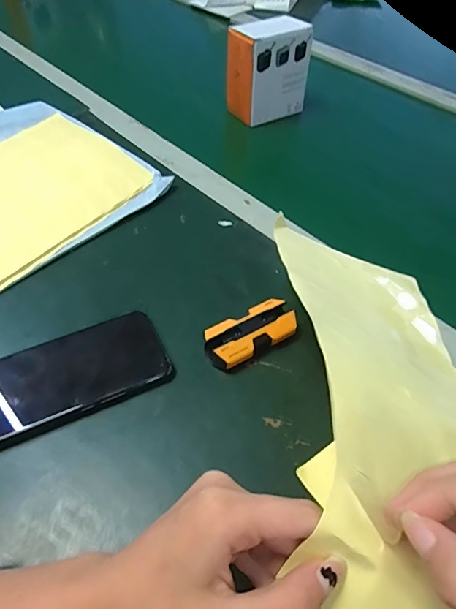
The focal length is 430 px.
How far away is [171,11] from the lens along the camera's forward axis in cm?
103.7

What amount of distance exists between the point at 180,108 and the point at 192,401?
949 millimetres

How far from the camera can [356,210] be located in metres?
0.92

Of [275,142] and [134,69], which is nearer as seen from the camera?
[275,142]

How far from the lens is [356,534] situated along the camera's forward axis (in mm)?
183

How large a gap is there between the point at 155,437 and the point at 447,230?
779 mm

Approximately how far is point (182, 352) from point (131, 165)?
10.67 inches

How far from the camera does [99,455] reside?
11.80 inches

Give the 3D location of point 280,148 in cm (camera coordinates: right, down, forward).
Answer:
(8.7, -25.6, 70.8)

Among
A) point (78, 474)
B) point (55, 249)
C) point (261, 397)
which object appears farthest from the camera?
point (55, 249)

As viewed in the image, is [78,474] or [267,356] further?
[267,356]

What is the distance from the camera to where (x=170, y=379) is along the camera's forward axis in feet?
1.11

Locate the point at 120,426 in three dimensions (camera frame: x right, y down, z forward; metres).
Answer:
(-0.078, 0.089, 0.314)

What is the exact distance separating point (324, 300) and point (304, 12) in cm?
100.0

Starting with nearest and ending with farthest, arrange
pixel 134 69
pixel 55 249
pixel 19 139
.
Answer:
pixel 55 249, pixel 19 139, pixel 134 69

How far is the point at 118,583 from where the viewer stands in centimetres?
18.1

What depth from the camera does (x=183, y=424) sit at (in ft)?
1.04

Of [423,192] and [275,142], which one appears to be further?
[423,192]

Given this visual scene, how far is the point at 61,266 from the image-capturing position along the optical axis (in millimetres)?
424

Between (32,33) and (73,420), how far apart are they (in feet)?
3.67

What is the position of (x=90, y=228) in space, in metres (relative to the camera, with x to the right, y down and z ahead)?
(-0.145, -0.080, 0.458)

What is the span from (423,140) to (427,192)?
0.10 meters

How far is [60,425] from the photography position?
1.016 ft
